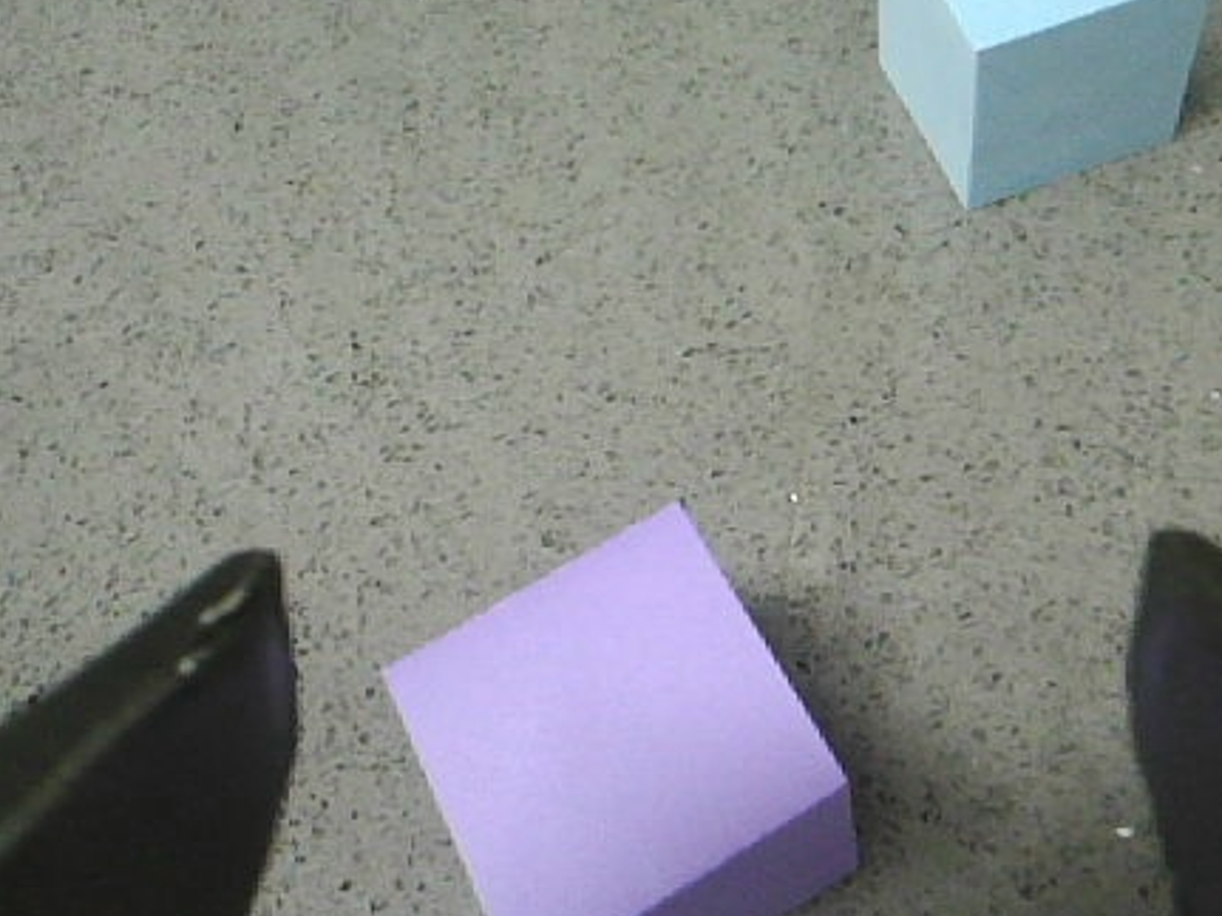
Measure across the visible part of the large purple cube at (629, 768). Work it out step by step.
Real size: about 6.0 cm
Edges: (467, 861), (787, 679)
Apparent size = sqrt((787 - 467)^2 + (861 - 679)^2) = 368 px
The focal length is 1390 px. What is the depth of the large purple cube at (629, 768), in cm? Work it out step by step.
Distance from the camera = focal length * real size / apparent size = 1390 * 6.0 / 368 = 22.7 cm
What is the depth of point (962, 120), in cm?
34.4
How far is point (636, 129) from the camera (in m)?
0.393
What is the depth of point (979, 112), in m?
0.333
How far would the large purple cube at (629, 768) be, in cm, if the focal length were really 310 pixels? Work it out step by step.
Distance from the camera = focal length * real size / apparent size = 310 * 6.0 / 368 = 5.1 cm
